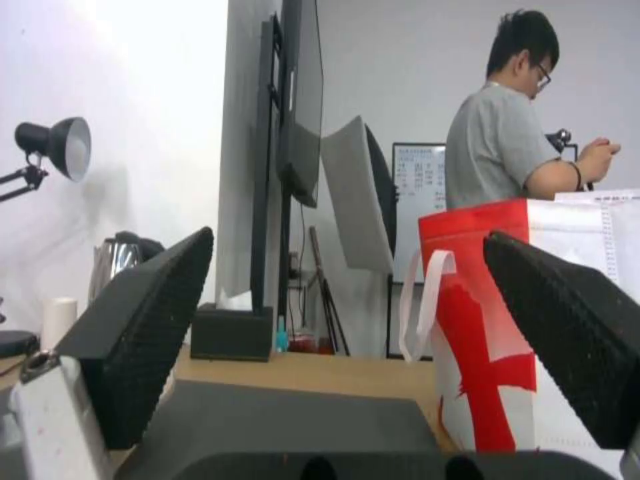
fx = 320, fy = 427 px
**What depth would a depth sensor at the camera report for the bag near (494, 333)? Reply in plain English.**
I'd say 0.368 metres.

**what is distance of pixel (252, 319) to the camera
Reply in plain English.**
Depth: 0.832 metres.

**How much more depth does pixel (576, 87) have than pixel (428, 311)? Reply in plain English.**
Pixel (576, 87) sits 2.442 metres further back.

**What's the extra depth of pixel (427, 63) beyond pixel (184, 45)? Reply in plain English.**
2.141 metres behind.

